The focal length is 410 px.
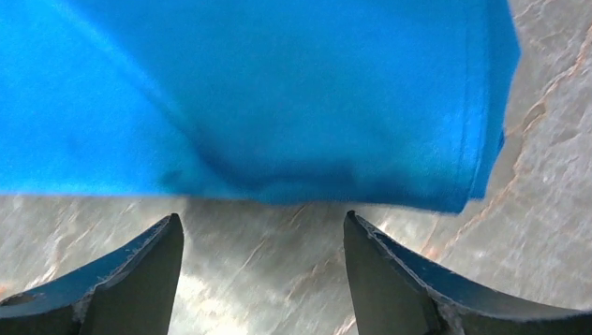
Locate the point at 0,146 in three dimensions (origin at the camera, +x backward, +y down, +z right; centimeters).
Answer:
(-13.5, -0.7, -10.4)

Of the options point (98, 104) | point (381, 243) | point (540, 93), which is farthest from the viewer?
point (540, 93)

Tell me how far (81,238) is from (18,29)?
8.1cm

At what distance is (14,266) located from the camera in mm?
160

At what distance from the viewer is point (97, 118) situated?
0.133 m

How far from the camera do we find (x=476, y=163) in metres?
0.128

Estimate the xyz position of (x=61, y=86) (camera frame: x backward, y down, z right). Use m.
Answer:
(-0.132, -0.028, -0.080)

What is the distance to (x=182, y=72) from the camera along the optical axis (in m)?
0.127

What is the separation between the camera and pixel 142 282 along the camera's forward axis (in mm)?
98

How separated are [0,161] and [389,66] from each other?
0.448 ft

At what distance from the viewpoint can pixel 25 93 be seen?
0.133 m

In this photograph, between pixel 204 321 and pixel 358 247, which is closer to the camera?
pixel 358 247

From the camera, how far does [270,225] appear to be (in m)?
0.159

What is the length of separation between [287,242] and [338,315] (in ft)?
0.122

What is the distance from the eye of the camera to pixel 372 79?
126 millimetres

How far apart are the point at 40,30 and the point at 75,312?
0.356 ft

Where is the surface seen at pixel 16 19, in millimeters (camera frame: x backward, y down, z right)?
(-130, -50, -94)

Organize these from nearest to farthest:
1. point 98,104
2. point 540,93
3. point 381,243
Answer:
point 381,243
point 98,104
point 540,93

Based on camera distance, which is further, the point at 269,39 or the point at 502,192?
the point at 502,192

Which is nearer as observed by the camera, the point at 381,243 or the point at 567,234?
the point at 381,243

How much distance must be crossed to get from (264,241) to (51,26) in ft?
0.353

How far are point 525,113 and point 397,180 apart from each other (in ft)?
0.201

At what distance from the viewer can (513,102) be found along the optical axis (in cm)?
15.4
